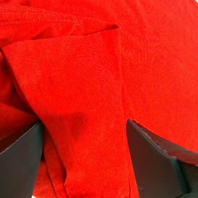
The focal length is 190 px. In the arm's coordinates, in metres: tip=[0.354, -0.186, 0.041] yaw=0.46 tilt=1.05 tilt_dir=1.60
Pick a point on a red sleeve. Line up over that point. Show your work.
Red sleeve: at (77, 105)
Going straight down, the gripper lands at: (69, 122)
Gap right in the picture ≈ 0.009 m
Gap up in the picture ≈ 0.016 m
Picture right, in the arm's axes = (cos(yaw), sin(yaw)) = (cos(0.46), sin(0.46)) = (0.896, 0.444)
Picture up, in the arm's axes = (-sin(yaw), cos(yaw)) = (-0.444, 0.896)
Move = gap right · picture right + gap up · picture up = 0.009 · (0.896, 0.444) + 0.016 · (-0.444, 0.896) = (0.001, 0.018) m
New position = tip + move = (0.354, -0.186) + (0.001, 0.018) = (0.355, -0.168) m
Distance to move = √(0.001² + 0.018²) = 0.018 m
Lined up to begin with (within 0.02 m)? 0.018 < 0.02, so yes
